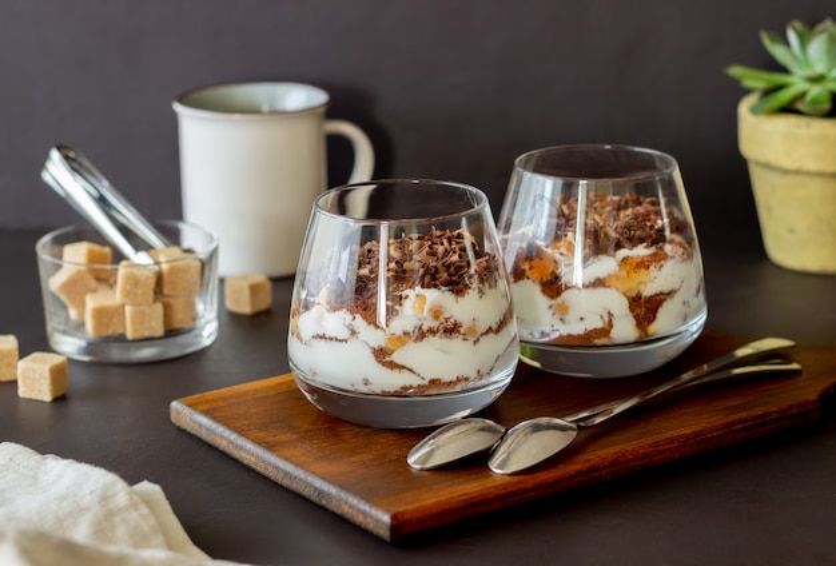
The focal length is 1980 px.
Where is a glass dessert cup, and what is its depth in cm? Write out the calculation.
Pixel: (402, 306)
Edges: (399, 180), (402, 426)
Size in the image = √((402 - 399)² + (426 - 180)²) = 246 px
Actual size ≈ 8.9 cm
Depth = focal length × actual size / size in the image = 1980 × 8.9 / 246 = 71.6 cm
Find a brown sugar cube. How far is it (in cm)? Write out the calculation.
Pixel: (72, 289)
Edges: (67, 266), (80, 319)
Size in the image = √((80 - 67)² + (319 - 266)²) = 55 px
Actual size ≈ 2.4 cm
Depth = focal length × actual size / size in the image = 1980 × 2.4 / 55 = 86.4 cm
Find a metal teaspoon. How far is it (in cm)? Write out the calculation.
Pixel: (493, 431)
Edges: (407, 458), (792, 346)
Size in the image = √((792 - 407)² + (458 - 346)²) = 401 px
Actual size ≈ 14.4 cm
Depth = focal length × actual size / size in the image = 1980 × 14.4 / 401 = 71.1 cm
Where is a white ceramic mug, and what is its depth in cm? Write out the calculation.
Pixel: (258, 168)
Edges: (247, 270), (269, 83)
Size in the image = √((269 - 247)² + (270 - 83)²) = 188 px
Actual size ≈ 9.2 cm
Depth = focal length × actual size / size in the image = 1980 × 9.2 / 188 = 96.9 cm
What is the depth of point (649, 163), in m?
0.818
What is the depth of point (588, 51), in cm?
102.6
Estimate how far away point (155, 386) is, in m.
0.822
